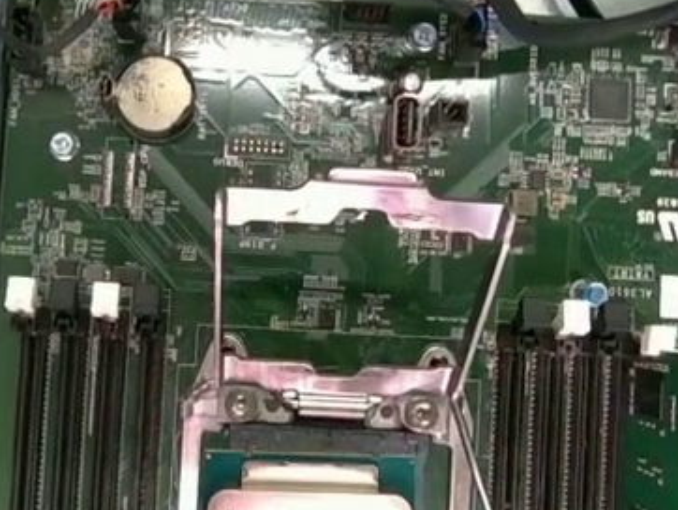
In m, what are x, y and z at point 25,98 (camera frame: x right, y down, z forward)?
(-0.084, -0.042, 0.191)

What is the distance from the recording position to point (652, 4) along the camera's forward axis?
22.8 cm

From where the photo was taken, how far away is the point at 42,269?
0.620 feet

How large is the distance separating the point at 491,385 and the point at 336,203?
0.078 m

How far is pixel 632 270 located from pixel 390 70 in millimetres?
84

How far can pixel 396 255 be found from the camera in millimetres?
200

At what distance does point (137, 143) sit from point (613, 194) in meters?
0.129

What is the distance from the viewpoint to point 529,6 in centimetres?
22.4

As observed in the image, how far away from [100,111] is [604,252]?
0.460 ft

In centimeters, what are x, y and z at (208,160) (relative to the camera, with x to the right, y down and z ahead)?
(-3.5, -2.5, 19.6)

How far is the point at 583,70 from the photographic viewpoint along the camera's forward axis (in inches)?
8.28

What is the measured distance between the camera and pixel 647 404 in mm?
190

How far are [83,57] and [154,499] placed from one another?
0.388ft

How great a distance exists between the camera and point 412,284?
20.1 cm

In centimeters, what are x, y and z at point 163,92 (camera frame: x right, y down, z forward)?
(-4.5, -4.2, 19.0)

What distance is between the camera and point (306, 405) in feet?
0.621

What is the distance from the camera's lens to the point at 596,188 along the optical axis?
20.8 cm

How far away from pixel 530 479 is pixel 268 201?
0.106 metres
